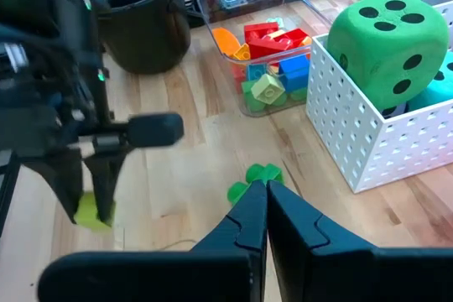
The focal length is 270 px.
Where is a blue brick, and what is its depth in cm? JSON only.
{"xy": [293, 66], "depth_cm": 36.7}
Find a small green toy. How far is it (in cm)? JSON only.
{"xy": [267, 173], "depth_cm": 31.1}
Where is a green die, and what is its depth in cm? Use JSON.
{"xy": [388, 37], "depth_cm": 22.0}
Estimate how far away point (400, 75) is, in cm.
23.9
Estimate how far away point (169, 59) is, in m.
0.487
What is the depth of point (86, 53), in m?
0.223
